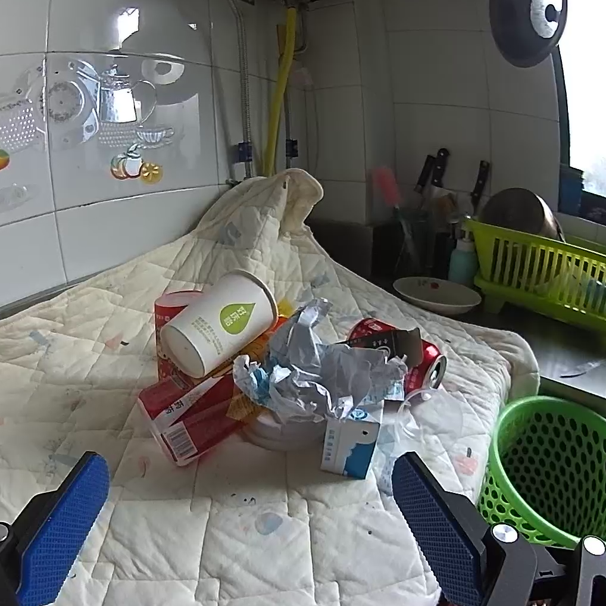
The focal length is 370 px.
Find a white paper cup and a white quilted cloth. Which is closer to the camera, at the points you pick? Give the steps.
White paper cup: pixel (236, 311), depth ≈ 29.7 cm
White quilted cloth: pixel (249, 593), depth ≈ 20.3 cm
Compare the depths: 20.3 < 29.7
Closer to the camera: white quilted cloth
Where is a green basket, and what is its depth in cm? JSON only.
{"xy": [550, 483], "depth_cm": 41.8}
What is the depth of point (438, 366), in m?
0.368
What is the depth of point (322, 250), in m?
0.691
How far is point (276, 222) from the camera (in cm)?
59.4
